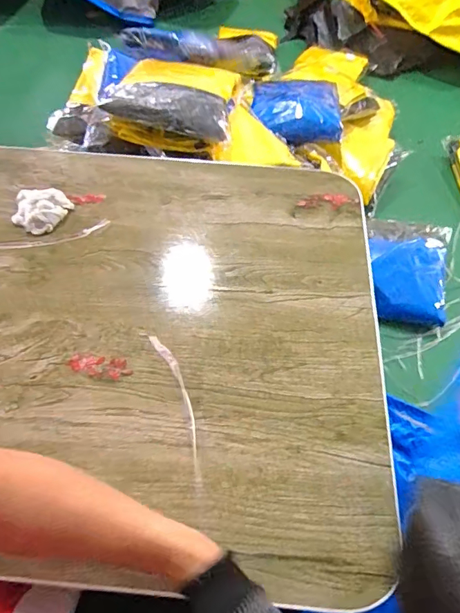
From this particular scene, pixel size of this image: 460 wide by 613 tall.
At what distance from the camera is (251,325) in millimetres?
561

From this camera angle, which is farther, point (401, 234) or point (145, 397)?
point (401, 234)

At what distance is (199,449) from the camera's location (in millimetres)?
472

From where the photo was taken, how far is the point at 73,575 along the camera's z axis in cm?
41.0

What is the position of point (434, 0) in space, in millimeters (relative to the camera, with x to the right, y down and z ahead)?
(753, -1130, 1629)

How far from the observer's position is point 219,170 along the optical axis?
2.395ft

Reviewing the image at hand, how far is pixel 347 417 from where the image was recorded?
1.630ft

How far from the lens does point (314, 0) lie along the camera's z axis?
1.906 meters

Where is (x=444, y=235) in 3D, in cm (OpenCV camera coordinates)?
(58.5, -19.3, 120.5)

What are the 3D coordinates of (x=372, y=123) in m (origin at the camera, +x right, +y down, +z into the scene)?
(0.460, -0.590, 1.425)

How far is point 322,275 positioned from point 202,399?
24.2cm

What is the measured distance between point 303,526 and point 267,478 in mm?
56

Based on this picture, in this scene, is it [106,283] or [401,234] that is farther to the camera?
[401,234]

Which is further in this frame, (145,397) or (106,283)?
(106,283)

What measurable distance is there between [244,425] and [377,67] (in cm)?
172.2

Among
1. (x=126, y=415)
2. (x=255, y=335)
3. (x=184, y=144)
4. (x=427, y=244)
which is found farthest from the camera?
(x=427, y=244)

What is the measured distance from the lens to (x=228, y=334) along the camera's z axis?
1.809ft

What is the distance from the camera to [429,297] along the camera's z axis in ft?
3.554

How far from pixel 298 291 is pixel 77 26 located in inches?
80.59

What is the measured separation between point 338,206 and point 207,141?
323 millimetres

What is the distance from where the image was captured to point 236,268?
0.614 meters

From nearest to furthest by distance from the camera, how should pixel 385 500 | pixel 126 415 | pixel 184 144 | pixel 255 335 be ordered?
1. pixel 385 500
2. pixel 126 415
3. pixel 255 335
4. pixel 184 144

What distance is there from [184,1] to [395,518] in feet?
7.881
